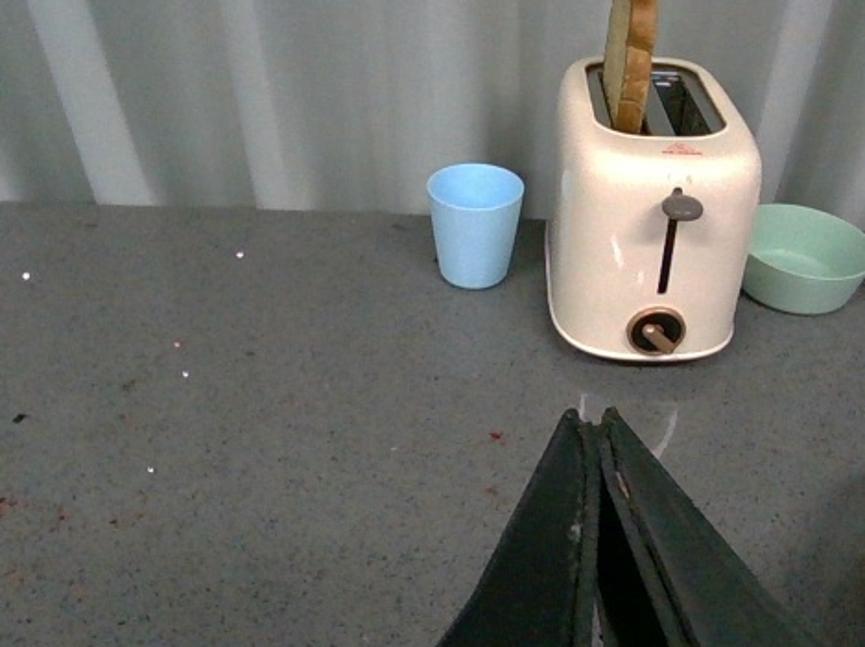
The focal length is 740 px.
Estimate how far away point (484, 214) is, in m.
0.57
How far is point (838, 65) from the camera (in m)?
0.65
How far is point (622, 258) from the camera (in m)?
0.48
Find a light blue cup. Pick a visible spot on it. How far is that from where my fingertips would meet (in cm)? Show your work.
Where the fingertips would meet: at (578, 436), depth: about 10.2 cm
Light blue cup: at (471, 211), depth: about 56.9 cm
Ahead = object depth - fingertip depth = 56.9 - 10.2 = 46.7 cm
Right of the fingertips: about -4.2 cm
Down from the fingertips: about -7.6 cm
Distance = sqrt(ahead^2 + right^2 + down^2) = sqrt(46.7^2 + (-4.2)^2 + (-7.6)^2) = 47.5 cm
